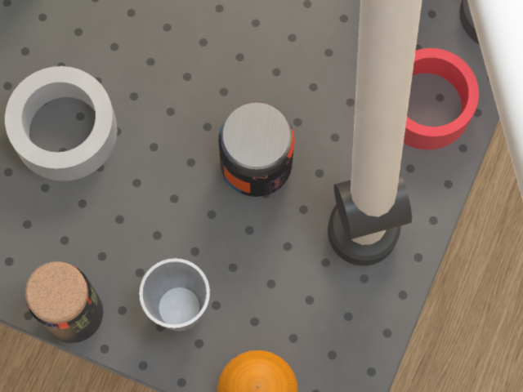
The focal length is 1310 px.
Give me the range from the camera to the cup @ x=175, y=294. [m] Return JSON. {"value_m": 1.34}
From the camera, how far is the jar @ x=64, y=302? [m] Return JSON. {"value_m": 1.22}
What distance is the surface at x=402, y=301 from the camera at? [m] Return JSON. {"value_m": 1.35}
